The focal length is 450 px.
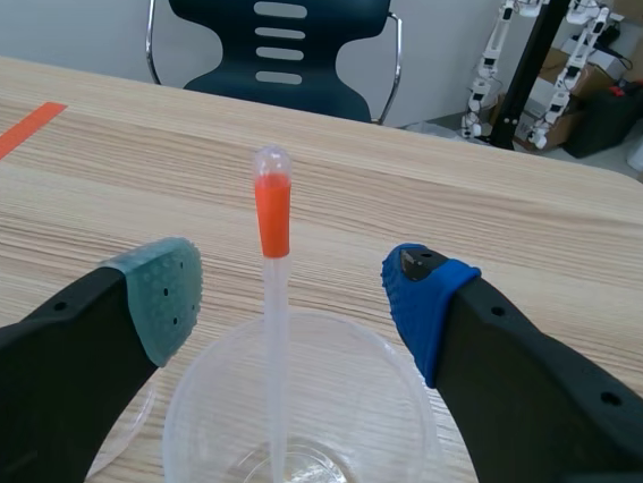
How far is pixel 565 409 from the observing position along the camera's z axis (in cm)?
6.8

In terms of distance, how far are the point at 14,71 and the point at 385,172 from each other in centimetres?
36.4

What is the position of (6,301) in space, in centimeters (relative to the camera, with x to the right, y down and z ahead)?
(-17.7, 3.3, 25.1)

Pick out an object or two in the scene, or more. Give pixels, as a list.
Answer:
- beaker (402, 376)
- dropper (275, 353)

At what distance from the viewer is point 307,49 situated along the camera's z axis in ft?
3.290

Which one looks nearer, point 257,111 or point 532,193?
point 532,193

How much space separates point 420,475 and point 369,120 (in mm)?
948

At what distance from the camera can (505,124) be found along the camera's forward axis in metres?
1.567

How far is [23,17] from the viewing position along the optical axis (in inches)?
36.11

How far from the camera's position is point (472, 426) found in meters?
0.099

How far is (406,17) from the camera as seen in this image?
1316 mm

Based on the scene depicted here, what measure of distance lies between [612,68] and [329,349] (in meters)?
1.991

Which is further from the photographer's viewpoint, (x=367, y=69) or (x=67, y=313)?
(x=367, y=69)

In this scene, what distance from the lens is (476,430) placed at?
96 mm

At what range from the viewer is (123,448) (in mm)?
199

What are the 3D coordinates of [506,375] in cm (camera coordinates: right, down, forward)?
(3.6, 2.6, 8.4)

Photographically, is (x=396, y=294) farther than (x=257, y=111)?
No

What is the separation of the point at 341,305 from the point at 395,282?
140 millimetres
